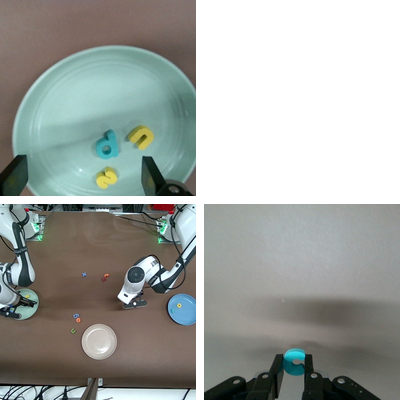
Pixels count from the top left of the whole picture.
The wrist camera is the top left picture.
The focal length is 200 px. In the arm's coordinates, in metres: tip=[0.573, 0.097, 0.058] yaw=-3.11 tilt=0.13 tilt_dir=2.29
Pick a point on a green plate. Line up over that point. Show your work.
Green plate: pixel (62, 99)
Spot straight below the gripper: (84, 131)
Offset right in the image ≈ -0.022 m
Offset up in the image ≈ 0.039 m
Image right, in the arm's axes = (cos(yaw), sin(yaw)) = (cos(-3.11), sin(-3.11)) = (-1.000, -0.032)
Image up, in the arm's axes = (-sin(yaw), cos(yaw)) = (0.032, -1.000)
Move = offset right × image right + offset up × image up = -0.022 × (-1.000, -0.032) + 0.039 × (0.032, -1.000) = (0.023, -0.038) m
New position = tip + move = (0.573, 0.097) + (0.023, -0.038) = (0.596, 0.059) m
Distance to move = √(0.023² + (-0.038)²) = 0.044 m
Lined up before the move (within 0.02 m)? 0.044 ≥ 0.02, so no
